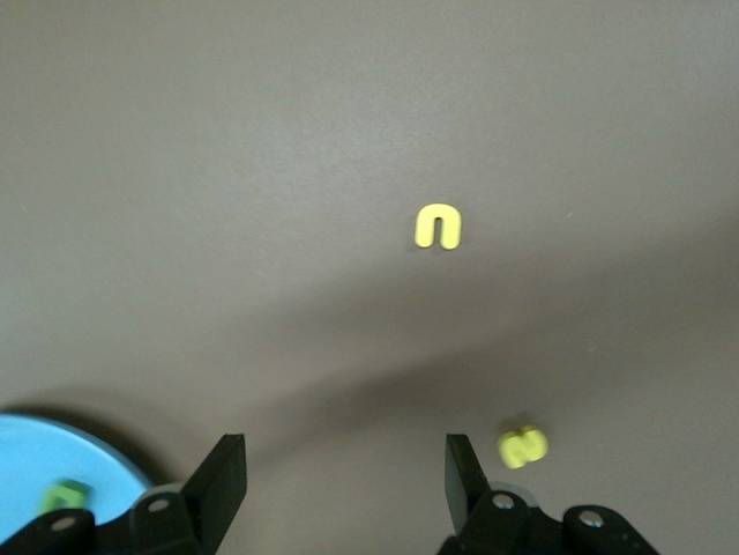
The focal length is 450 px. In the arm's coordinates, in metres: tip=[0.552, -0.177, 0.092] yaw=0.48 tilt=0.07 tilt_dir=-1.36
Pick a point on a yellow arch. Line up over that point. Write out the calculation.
Yellow arch: pixel (438, 212)
Going straight down, the gripper lands at: (358, 362)
Offset right in the picture ≈ 0.046 m
Offset up in the picture ≈ 0.086 m
Picture right, in the arm's axes = (cos(yaw), sin(yaw)) = (cos(0.48), sin(0.48)) = (0.887, 0.462)
Picture up, in the arm's axes = (-sin(yaw), cos(yaw)) = (-0.462, 0.887)
Move = offset right × picture right + offset up × picture up = 0.046 × (0.887, 0.462) + 0.086 × (-0.462, 0.887) = (0.001, 0.098) m
New position = tip + move = (0.552, -0.177) + (0.001, 0.098) = (0.553, -0.079) m
Distance to move = √(0.001² + 0.098²) = 0.098 m
Lined up before moving (within 0.02 m)? 0.098 ≥ 0.02, so no
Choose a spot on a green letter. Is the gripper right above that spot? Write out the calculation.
Green letter: pixel (65, 496)
Going straight down, the gripper lands at: (358, 362)
Offset right in the picture ≈ -0.177 m
Offset up in the picture ≈ -0.077 m
Picture right, in the arm's axes = (cos(yaw), sin(yaw)) = (cos(0.48), sin(0.48)) = (0.887, 0.462)
Picture up, in the arm's axes = (-sin(yaw), cos(yaw)) = (-0.462, 0.887)
Move = offset right × picture right + offset up × picture up = -0.177 × (0.887, 0.462) + (-0.077) × (-0.462, 0.887) = (-0.121, -0.150) m
New position = tip + move = (0.552, -0.177) + (-0.121, -0.150) = (0.431, -0.327) m
Distance to move = √((-0.121)² + (-0.150)²) = 0.193 m
Lined up (within 0.02 m)? 0.193 ≥ 0.02, so no
